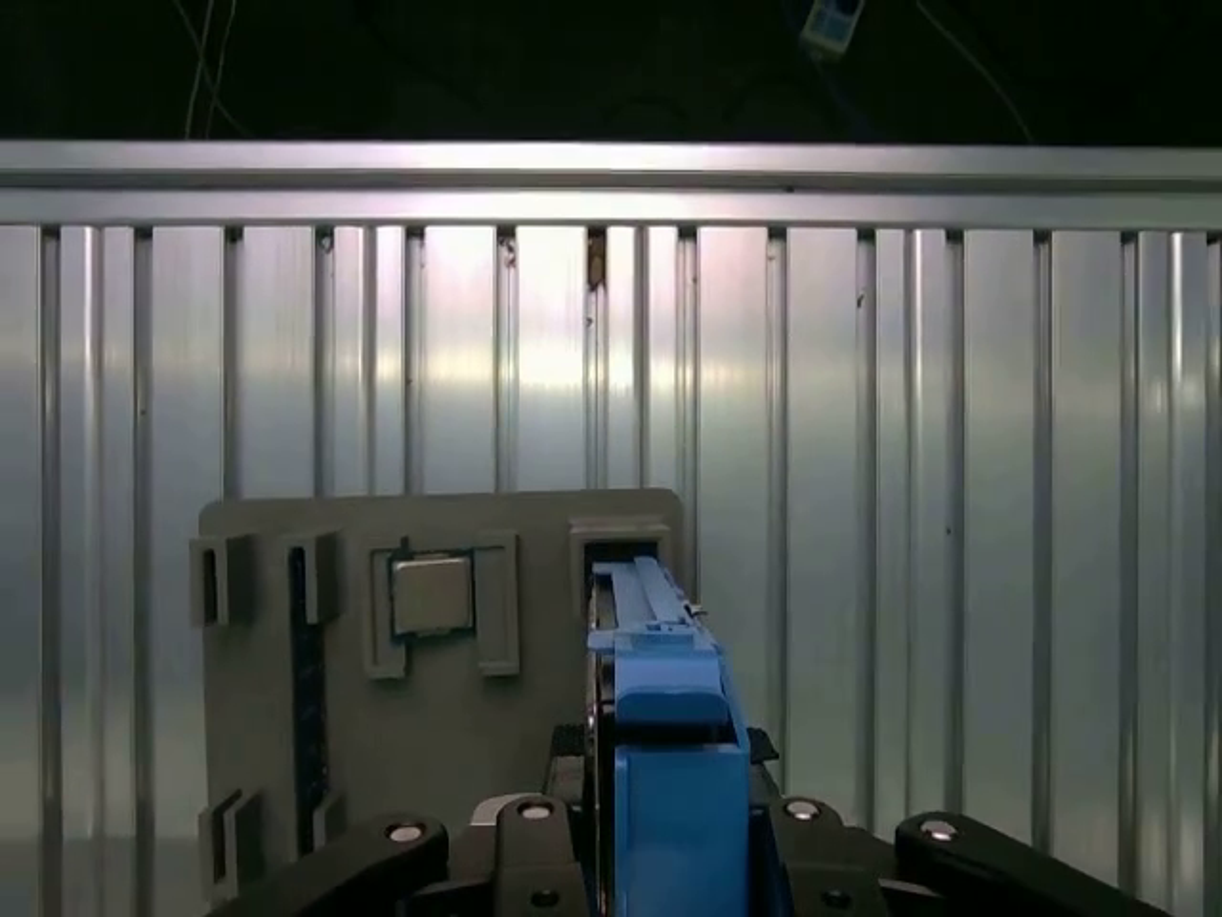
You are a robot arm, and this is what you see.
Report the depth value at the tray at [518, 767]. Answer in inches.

12.8 in.

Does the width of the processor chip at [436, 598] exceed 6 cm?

No.

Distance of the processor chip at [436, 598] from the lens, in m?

0.316 m.

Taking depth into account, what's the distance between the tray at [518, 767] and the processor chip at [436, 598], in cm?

8.2 cm.

